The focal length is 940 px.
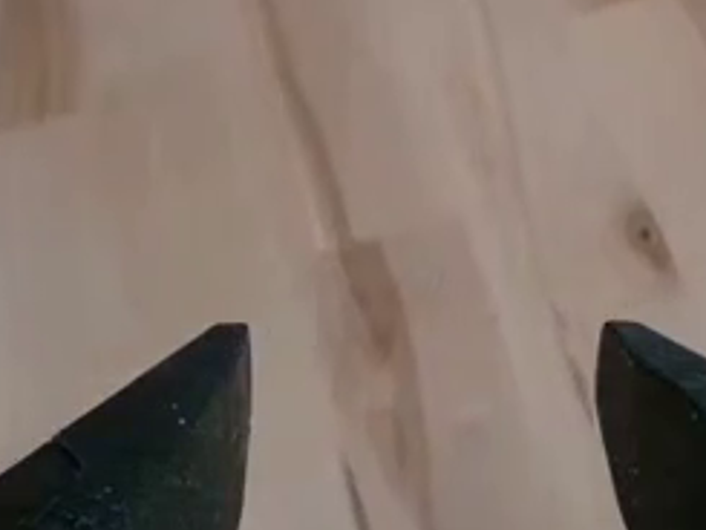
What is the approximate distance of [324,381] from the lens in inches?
8.58

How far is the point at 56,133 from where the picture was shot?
0.833ft

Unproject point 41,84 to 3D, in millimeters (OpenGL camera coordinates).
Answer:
(-87, 51, -261)

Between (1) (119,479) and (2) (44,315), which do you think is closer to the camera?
(1) (119,479)

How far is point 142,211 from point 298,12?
7.2cm

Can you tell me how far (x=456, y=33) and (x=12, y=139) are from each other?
0.124m

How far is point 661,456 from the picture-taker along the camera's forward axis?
0.092 metres

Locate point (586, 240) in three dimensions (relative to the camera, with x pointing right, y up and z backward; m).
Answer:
(0.056, 0.006, -0.224)

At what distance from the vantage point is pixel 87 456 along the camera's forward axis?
7.3 centimetres

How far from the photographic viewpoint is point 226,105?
252mm

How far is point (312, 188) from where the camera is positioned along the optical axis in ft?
0.782

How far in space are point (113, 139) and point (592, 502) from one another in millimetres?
151

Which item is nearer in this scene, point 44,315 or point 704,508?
point 704,508

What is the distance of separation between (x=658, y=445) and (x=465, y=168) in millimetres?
149

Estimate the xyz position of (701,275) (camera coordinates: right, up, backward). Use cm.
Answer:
(8.0, -0.2, -21.7)

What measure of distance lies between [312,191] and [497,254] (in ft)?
0.161

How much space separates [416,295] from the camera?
8.80 inches

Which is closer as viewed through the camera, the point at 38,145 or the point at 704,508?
the point at 704,508

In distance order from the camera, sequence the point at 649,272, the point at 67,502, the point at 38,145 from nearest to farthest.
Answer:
the point at 67,502 < the point at 649,272 < the point at 38,145

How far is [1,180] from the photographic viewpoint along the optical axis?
0.250m

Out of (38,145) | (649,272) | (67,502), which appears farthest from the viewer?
(38,145)

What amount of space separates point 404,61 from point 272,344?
0.278 feet

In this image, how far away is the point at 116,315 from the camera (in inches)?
9.07
